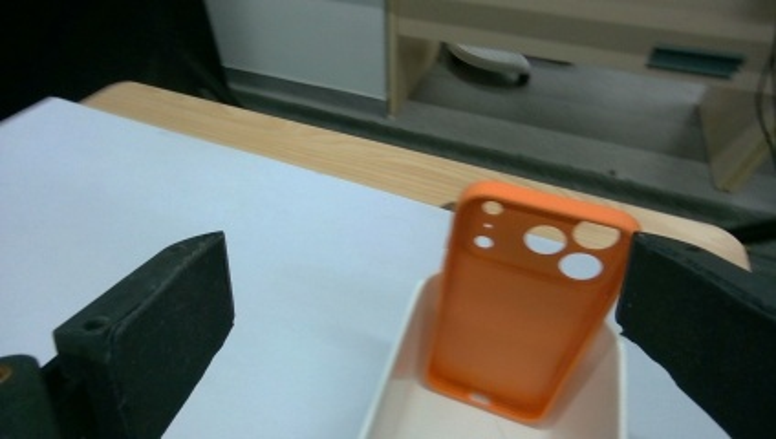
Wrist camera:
I'm curious how wide the orange phone case is.
A) 2 centimetres B) 4 centimetres C) 7 centimetres D) 14 centimetres
-> C)
How far away does the orange phone case sit from the point where this was shot?
A) 9 centimetres B) 13 centimetres C) 27 centimetres D) 18 centimetres
-> D)
